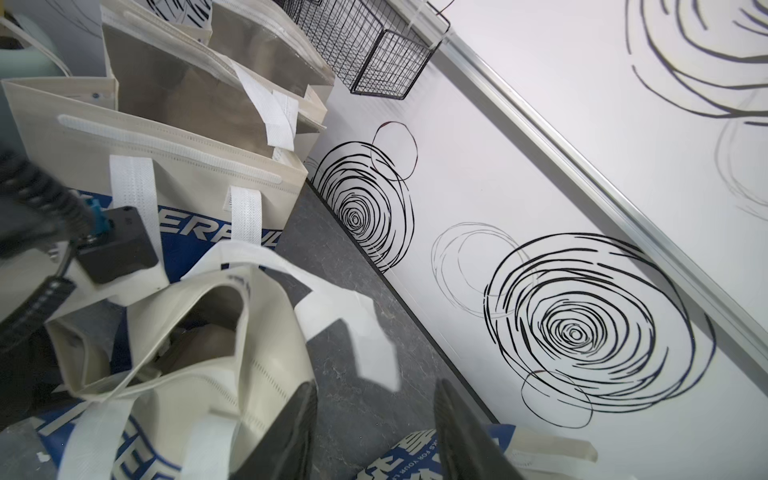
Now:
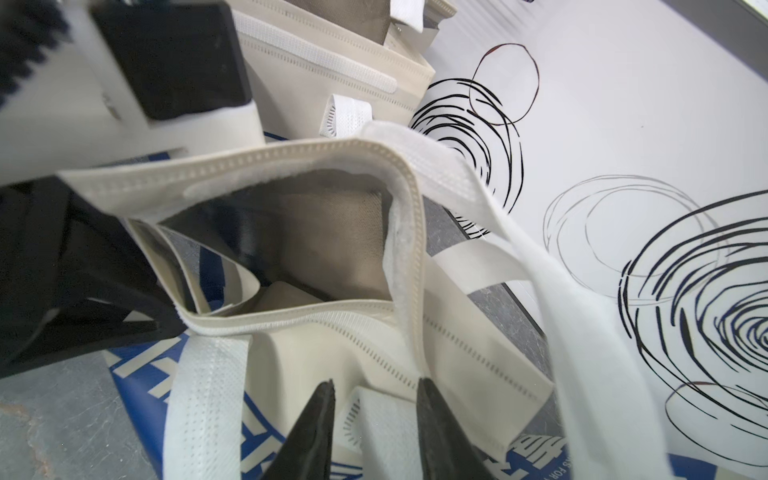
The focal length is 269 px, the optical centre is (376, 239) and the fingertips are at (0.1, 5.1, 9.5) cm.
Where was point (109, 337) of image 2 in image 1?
[39, 407]
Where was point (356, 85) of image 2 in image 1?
[250, 179]
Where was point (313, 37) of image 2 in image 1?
[213, 151]
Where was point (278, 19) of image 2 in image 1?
[184, 141]
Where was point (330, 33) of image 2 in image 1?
[226, 149]
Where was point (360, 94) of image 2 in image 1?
[253, 184]
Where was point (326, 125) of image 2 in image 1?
[227, 205]
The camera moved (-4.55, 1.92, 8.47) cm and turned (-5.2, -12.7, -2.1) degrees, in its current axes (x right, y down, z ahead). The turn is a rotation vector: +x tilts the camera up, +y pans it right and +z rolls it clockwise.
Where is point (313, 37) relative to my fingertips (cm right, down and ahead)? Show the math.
Match in image 1: (213, 151)
Lens distortion: small
Without the rotation = (213, 151) rotated by (5.2, 12.7, 2.1) degrees = (285, 129)
Parallax in y = 129 - 37 = 92 px
Pixels from centre = 129 - 239 = -110 px
Depth = (focal length × move down - pixels from centre × move ahead) / parallax = (269 × 1.92 - (-110) × 8.47) / 92 = (516.48 - (-931.7)) / 92 = 1448.18 / 92 = 15.7 cm
Right of the camera ≈ -3.7 cm
Down from the camera ≈ -11.0 cm
Offset = (right, down, depth) - fingertips = (-3.7, -11.0, 15.7) - (0.1, 5.1, 9.5) = (-3.8, -16.1, 6.2) cm
If I closed now, would that point be between the fingertips? no
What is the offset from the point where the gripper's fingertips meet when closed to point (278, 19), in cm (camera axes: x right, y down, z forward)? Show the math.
Match in image 1: (184, 141)
Lens distortion: small
Without the rotation = (184, 141) rotated by (5.2, 12.7, 2.1) degrees = (262, 120)
Parallax in y = 120 - 19 = 101 px
Pixels from centre = 120 - 239 = -119 px
Depth = (focal length × move down - pixels from centre × move ahead) / parallax = (269 × 1.92 - (-119) × 8.47) / 101 = (516.48 - (-1007.93)) / 101 = 1524.41 / 101 = 15.1 cm
Right of the camera ≈ -5.5 cm
Down from the camera ≈ -11.6 cm
Offset = (right, down, depth) - fingertips = (-5.5, -11.6, 15.1) - (0.1, 5.1, 9.5) = (-5.6, -16.7, 5.6) cm
If I closed now, would that point be between the fingertips? no
